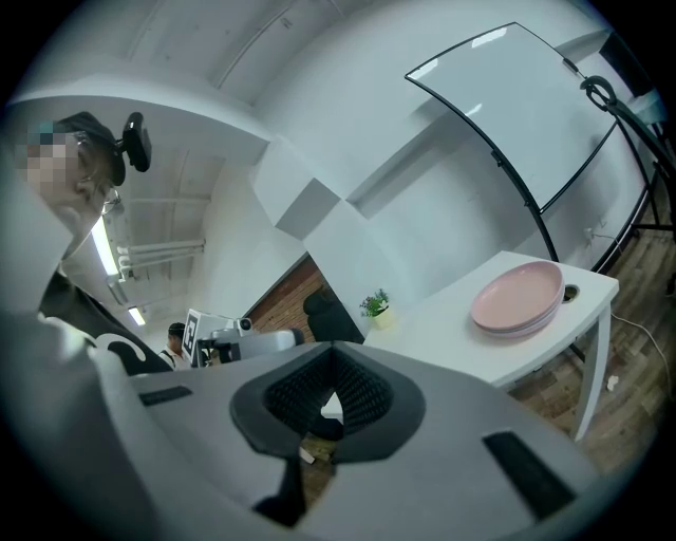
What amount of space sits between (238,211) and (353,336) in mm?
1664

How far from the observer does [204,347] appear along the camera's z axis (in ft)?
0.476

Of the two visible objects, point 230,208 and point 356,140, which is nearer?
point 356,140

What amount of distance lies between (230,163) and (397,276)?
7.094ft

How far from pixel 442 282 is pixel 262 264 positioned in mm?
1478

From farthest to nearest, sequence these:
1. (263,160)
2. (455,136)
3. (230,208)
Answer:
(230,208)
(263,160)
(455,136)

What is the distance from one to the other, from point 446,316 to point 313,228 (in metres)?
0.882

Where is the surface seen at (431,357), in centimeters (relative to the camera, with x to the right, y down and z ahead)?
(26.5, 25.6, 37.4)

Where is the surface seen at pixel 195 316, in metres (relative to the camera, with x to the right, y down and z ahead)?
(-0.181, 0.065, 0.161)

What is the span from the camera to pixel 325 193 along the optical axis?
87.1 cm

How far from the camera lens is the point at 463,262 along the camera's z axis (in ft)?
2.653

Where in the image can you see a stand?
(506, 107)

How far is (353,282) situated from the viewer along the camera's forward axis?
96.4 cm

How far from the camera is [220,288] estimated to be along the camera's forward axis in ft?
6.539

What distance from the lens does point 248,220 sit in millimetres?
1453

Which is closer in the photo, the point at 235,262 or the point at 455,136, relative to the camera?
the point at 455,136

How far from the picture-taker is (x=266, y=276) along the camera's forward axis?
1446 millimetres

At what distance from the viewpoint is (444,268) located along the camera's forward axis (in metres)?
0.869
